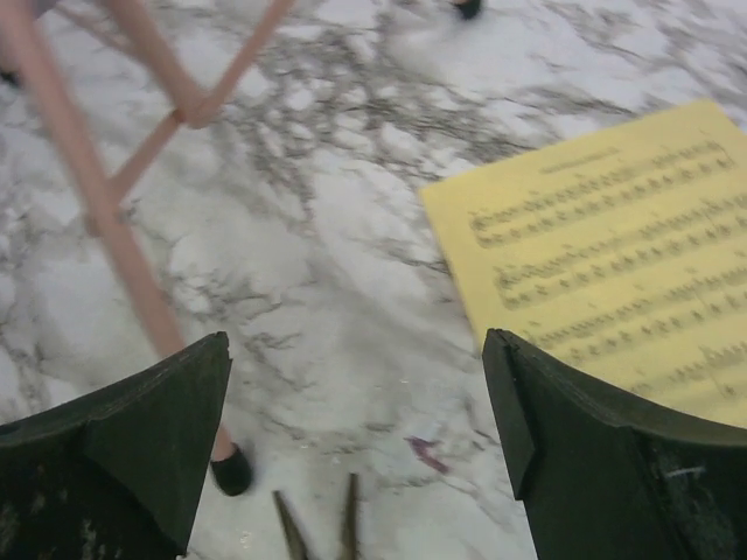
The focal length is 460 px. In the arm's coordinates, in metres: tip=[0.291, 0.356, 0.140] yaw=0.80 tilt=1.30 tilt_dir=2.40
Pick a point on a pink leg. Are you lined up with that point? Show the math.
Pink leg: at (29, 49)
Going straight down, the gripper lands at: (394, 407)
Offset right in the picture ≈ -0.103 m
Offset up in the picture ≈ 0.090 m
Picture right, in the arm's axes = (cos(yaw), sin(yaw)) = (cos(0.80), sin(0.80)) = (0.697, 0.717)
Picture up, in the arm's axes = (-sin(yaw), cos(yaw)) = (-0.717, 0.697)
Move = offset right × picture right + offset up × picture up = -0.103 × (0.697, 0.717) + 0.090 × (-0.717, 0.697) = (-0.136, -0.011) m
Target = tip + move = (0.291, 0.356) + (-0.136, -0.011) = (0.155, 0.345) m
Length of the move = √((-0.136)² + (-0.011)²) = 0.136 m
Lined up (within 0.02 m)? 0.136 ≥ 0.02, so no
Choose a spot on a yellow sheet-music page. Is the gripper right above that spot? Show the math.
Yellow sheet-music page: at (598, 245)
Going straight down, the gripper lands at: (394, 407)
Offset right in the picture ≈ 0.130 m
Offset up in the picture ≈ 0.093 m
Picture right, in the arm's axes = (cos(yaw), sin(yaw)) = (cos(0.80), sin(0.80)) = (0.697, 0.717)
Picture up, in the arm's axes = (-sin(yaw), cos(yaw)) = (-0.717, 0.697)
Move = offset right × picture right + offset up × picture up = 0.130 × (0.697, 0.717) + 0.093 × (-0.717, 0.697) = (0.024, 0.158) m
Target = tip + move = (0.291, 0.356) + (0.024, 0.158) = (0.315, 0.514) m
Length of the move = √(0.024² + 0.158²) = 0.160 m
Lined up (within 0.02 m)? 0.160 ≥ 0.02, so no
